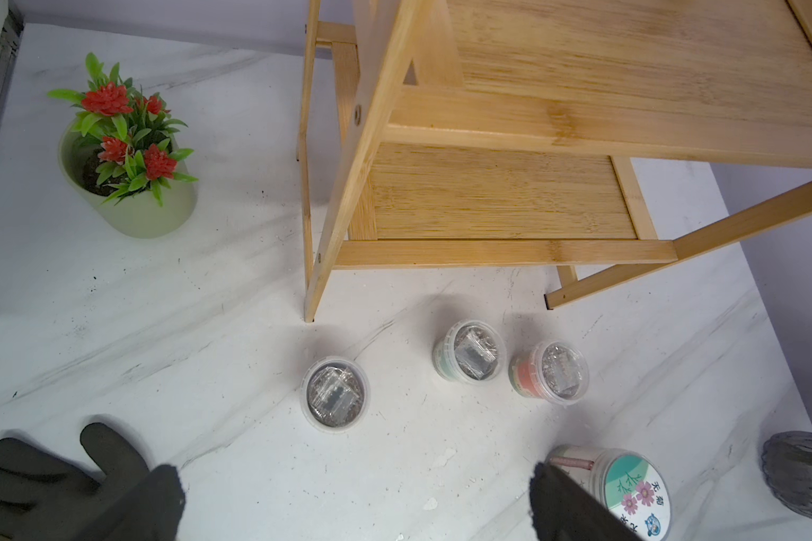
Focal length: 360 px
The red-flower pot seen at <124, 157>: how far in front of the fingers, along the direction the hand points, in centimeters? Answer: ~25.2 cm
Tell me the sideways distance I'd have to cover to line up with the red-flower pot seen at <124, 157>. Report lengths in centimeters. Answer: left 19.9 cm
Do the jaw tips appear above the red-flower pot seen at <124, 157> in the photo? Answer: no
